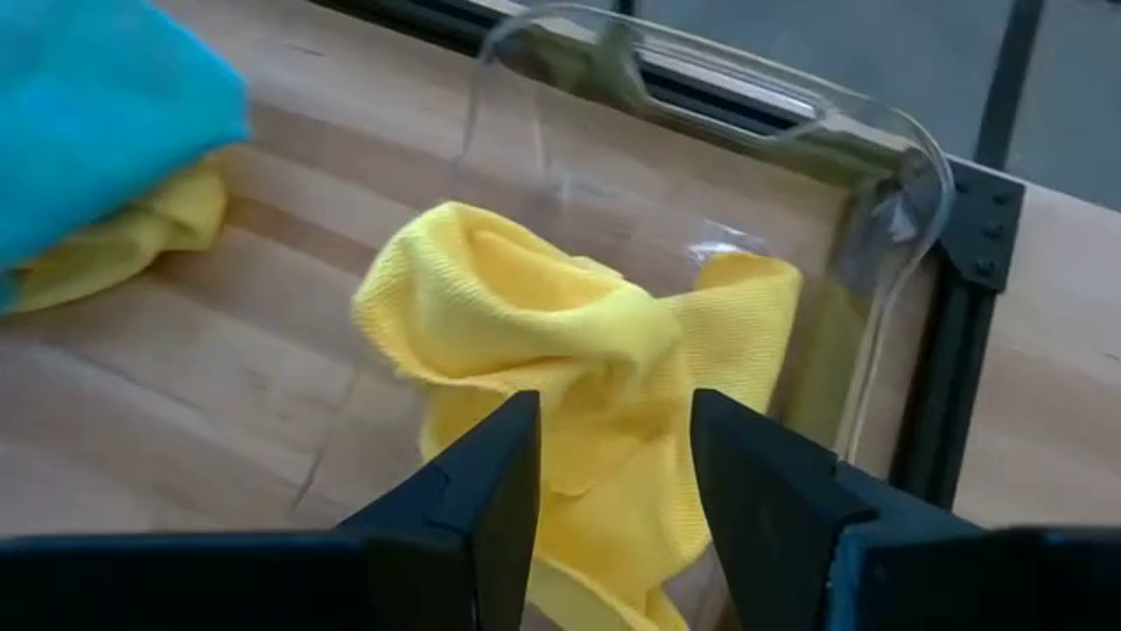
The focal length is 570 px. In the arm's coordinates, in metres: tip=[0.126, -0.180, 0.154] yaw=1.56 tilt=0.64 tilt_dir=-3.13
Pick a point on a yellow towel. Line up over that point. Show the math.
Yellow towel: at (561, 375)
Going straight down, the gripper lands at: (601, 452)
Gap right in the image ≈ -0.014 m
Gap up in the image ≈ 0.022 m
Image right, in the arm's axes = (cos(yaw), sin(yaw)) = (cos(1.56), sin(1.56)) = (0.011, 1.000)
Image up, in the arm's axes = (-sin(yaw), cos(yaw)) = (-1.000, 0.011)
Move = gap right × image right + gap up × image up = -0.014 × (0.011, 1.000) + 0.022 × (-1.000, 0.011) = (-0.022, -0.014) m
Goal = tip + move = (0.126, -0.180) + (-0.022, -0.014) = (0.104, -0.194) m
Length of the move = √((-0.022)² + (-0.014)²) = 0.026 m
Lined up before moving (within 0.02 m)? 0.026 ≥ 0.02, so no
